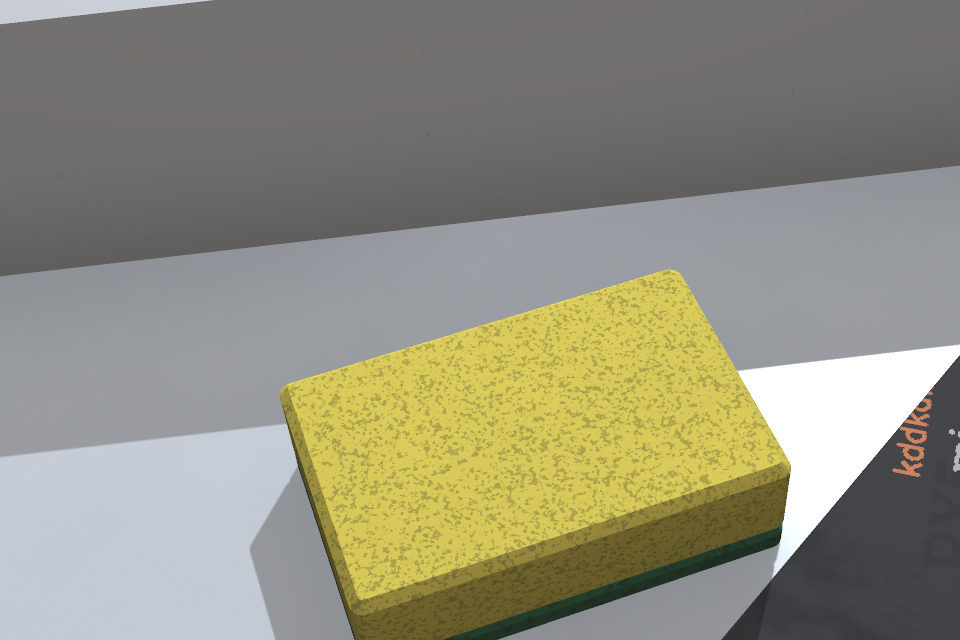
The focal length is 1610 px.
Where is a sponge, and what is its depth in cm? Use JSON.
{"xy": [536, 465], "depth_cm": 31.1}
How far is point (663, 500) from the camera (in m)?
0.30
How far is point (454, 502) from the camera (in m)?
0.31
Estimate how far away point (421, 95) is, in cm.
36.1
